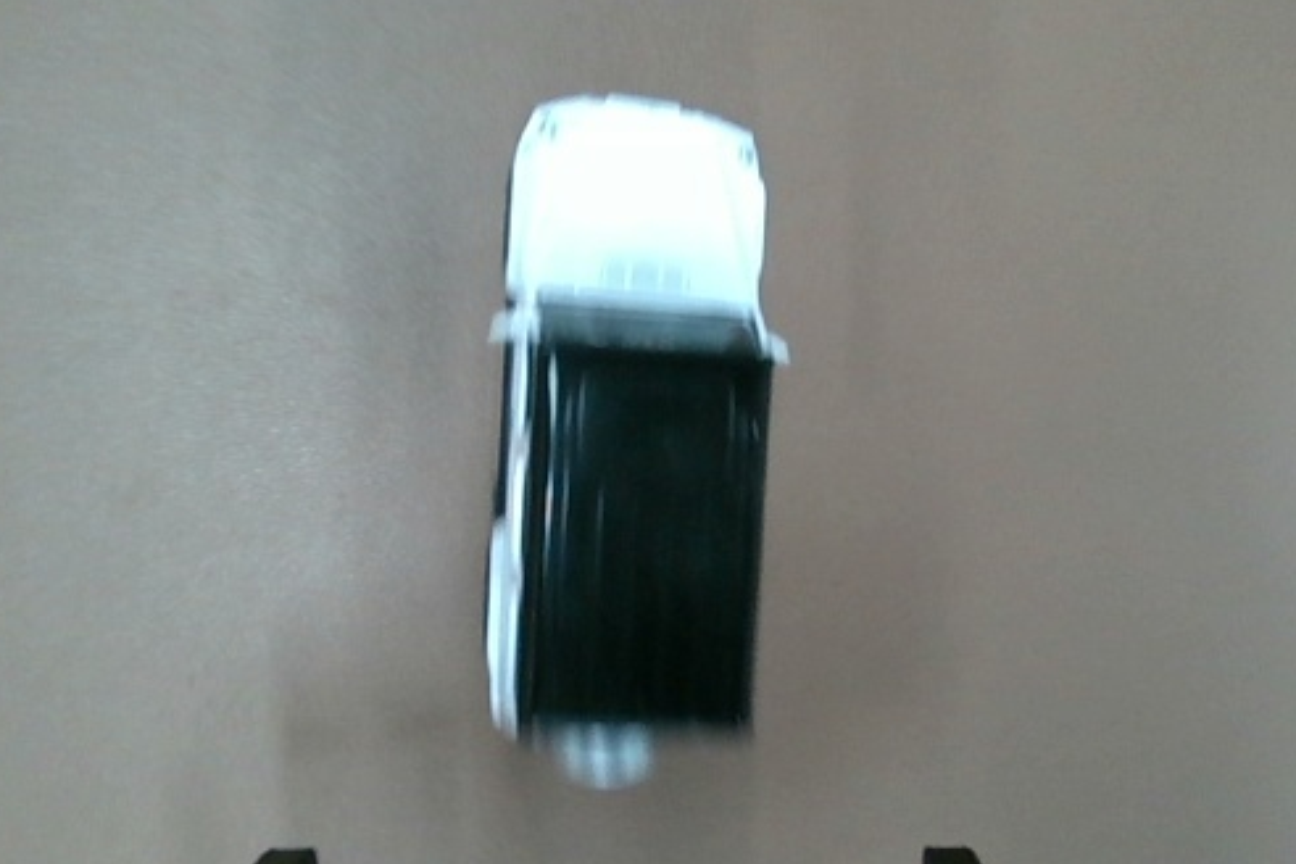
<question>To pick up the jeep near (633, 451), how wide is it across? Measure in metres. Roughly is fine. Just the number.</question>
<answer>0.04</answer>
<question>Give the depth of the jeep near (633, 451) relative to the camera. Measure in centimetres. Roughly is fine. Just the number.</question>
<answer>14</answer>
